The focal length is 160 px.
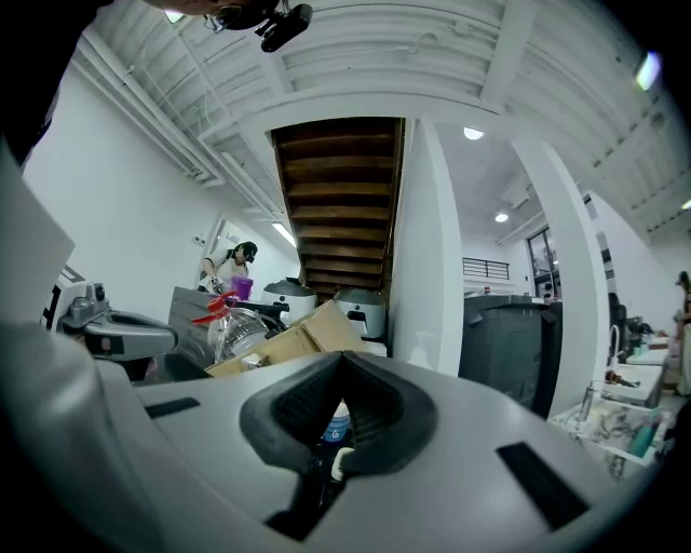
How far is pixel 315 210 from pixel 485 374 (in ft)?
6.883

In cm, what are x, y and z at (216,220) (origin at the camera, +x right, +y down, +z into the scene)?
(-206.3, -80.8, 211.2)

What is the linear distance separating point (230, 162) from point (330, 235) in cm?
154.7

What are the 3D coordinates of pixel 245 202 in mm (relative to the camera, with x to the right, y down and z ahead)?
(-1842, -1261, 2553)

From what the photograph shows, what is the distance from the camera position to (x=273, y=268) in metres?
3.707

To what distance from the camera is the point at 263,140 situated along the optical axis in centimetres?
127.5

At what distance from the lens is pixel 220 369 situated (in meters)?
0.447

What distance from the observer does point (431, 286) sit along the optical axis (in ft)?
2.585

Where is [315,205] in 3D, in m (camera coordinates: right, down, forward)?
(-0.388, -0.819, 1.916)

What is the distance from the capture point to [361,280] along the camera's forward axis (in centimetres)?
256.4

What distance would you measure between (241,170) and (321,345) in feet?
7.481

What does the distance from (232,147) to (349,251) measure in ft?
6.590

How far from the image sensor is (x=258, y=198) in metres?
2.242

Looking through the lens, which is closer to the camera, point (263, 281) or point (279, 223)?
point (279, 223)

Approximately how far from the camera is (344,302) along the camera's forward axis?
4.896 ft

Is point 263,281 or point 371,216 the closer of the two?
point 371,216

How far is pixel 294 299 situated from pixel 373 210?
1.294m

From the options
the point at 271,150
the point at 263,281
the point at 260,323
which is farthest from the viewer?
the point at 263,281

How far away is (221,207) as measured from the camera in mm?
2165

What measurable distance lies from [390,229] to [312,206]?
985 mm

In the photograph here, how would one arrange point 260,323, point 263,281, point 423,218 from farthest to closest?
1. point 263,281
2. point 423,218
3. point 260,323

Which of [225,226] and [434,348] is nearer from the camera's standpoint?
[434,348]

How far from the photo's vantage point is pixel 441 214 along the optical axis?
0.717 metres
